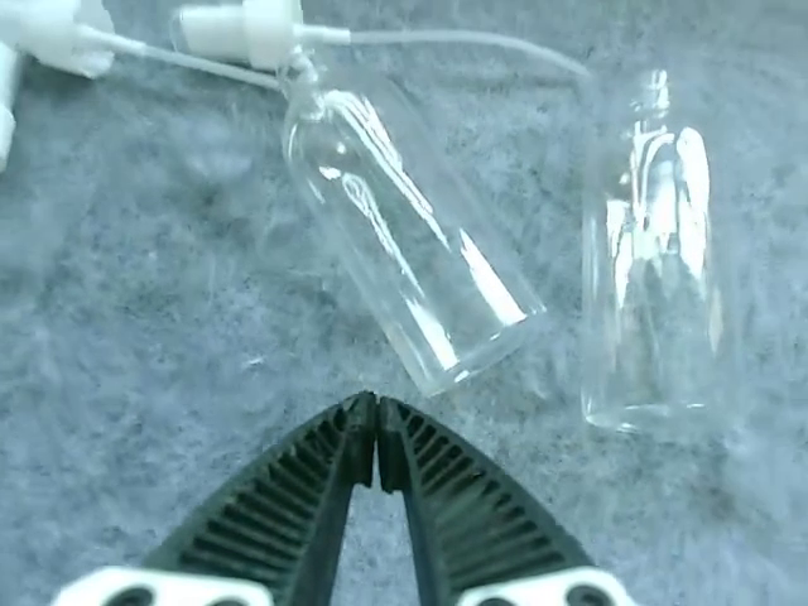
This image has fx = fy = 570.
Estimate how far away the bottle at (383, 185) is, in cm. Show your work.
Physical size ≈ 12.2 cm
Opposite edges: (300, 52), (494, 361)
Size in pixels = √((494 − 300)² + (361 − 52)²) = 365 px
Distance = focal length × physical size ÷ size in pixels = 570 × 12.2 ÷ 365 = 19.1 cm
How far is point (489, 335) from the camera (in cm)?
18.0
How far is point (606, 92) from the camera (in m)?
0.213
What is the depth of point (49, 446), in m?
0.160
